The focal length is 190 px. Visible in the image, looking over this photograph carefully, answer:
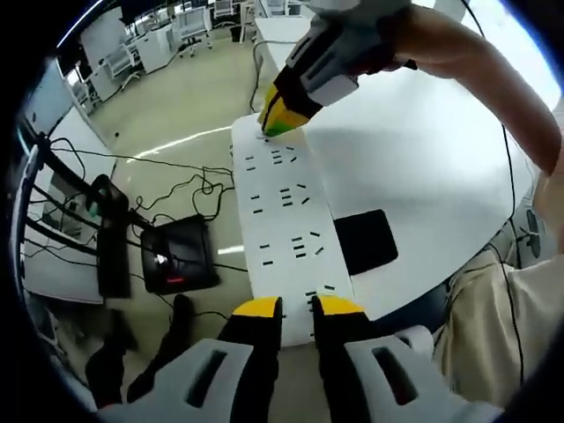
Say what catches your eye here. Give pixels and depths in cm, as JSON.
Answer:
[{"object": "power strip", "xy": [286, 216], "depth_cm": 14.6}, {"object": "white table", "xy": [432, 167], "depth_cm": 19.9}]

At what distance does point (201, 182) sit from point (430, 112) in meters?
1.097

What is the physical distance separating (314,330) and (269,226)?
8.7 centimetres

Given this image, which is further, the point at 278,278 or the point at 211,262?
the point at 211,262

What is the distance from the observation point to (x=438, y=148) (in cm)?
21.8

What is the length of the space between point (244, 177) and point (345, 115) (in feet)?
0.522

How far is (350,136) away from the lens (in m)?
0.202

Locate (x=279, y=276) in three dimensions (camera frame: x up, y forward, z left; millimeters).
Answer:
(-48, 129, 11)

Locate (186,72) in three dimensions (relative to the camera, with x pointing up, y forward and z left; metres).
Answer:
(1.752, 1.547, 1.371)

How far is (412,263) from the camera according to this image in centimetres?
14.9

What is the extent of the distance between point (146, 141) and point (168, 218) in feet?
2.697

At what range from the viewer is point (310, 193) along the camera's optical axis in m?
0.152

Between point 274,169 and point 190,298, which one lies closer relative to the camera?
point 274,169

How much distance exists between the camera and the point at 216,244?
87.1 centimetres

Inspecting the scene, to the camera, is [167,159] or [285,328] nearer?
[285,328]

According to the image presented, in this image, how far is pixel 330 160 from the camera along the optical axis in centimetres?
18.5

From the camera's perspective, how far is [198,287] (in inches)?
30.15

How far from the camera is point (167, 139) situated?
1.099m
